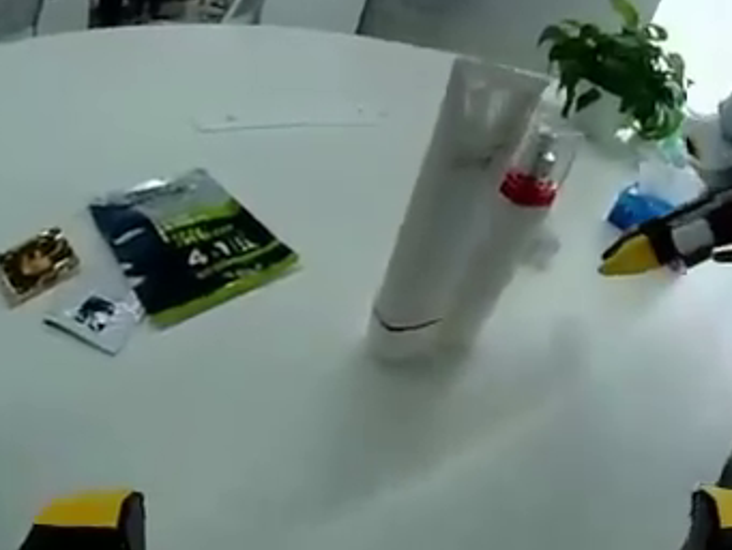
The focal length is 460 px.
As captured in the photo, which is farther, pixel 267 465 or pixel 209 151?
pixel 209 151

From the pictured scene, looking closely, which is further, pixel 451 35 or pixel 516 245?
pixel 451 35

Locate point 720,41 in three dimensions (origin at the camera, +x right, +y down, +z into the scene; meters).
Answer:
(1.792, -1.265, 1.592)

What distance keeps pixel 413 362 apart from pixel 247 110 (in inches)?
15.81

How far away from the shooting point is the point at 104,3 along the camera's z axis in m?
2.661

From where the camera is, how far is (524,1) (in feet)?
7.960

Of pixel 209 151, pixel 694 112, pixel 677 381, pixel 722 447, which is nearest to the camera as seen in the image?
pixel 722 447

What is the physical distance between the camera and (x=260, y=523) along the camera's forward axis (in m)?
0.187

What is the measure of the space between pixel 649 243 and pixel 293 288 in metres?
0.273

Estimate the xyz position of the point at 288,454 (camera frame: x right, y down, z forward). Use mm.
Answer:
(-42, 92, 220)

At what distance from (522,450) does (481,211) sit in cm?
14.8

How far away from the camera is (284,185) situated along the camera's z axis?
0.417 meters

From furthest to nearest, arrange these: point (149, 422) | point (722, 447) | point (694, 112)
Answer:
point (694, 112), point (722, 447), point (149, 422)

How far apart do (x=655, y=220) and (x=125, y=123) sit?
547mm

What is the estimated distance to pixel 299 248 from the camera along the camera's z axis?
1.155 ft

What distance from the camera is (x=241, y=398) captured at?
0.239m

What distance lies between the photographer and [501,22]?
2.603 metres

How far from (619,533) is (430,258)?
0.675 ft

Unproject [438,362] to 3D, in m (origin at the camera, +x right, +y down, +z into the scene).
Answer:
(0.048, 0.058, 0.296)

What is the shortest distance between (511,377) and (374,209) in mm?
205

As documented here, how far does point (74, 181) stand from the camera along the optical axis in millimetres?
346

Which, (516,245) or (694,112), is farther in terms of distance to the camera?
(694,112)

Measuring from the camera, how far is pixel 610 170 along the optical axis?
0.790 meters
